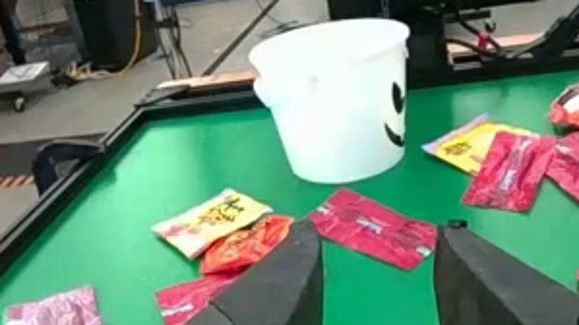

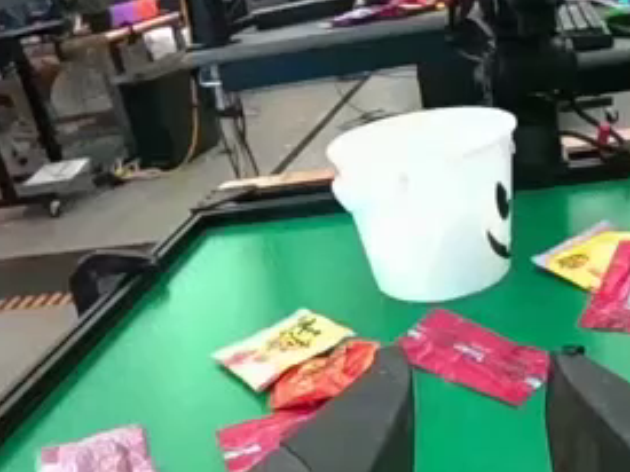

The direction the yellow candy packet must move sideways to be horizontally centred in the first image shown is left.
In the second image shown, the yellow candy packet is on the right.
